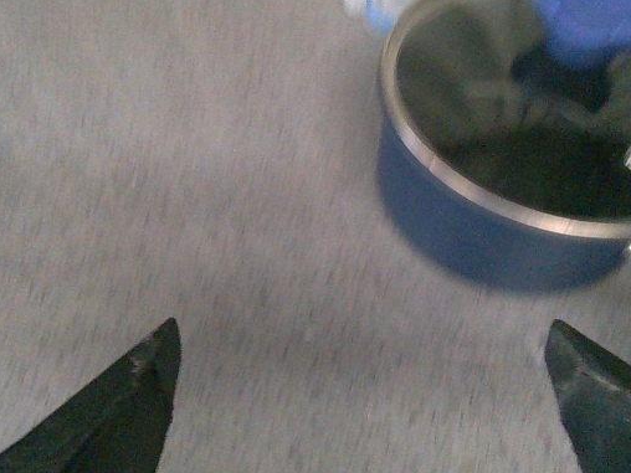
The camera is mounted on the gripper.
The spot at 374,409 — depth (inches)? 9.7
Answer this for the image: the spot at 354,227 closer to the camera than the spot at 487,461? True or false? false
Tell me how far into the scene the spot at 44,88 sits, measured from the camera. [inches] 13.6
What's the depth to the spot at 461,337 (inches)? 10.2
How far do you reckon the spot at 354,227 is from the spot at 461,337 (inches)? 3.3
what depth is the spot at 1,418 at
[inches] 10.0
If I'm looking through this camera, how far away is the spot at 327,206 (inches)? 11.6
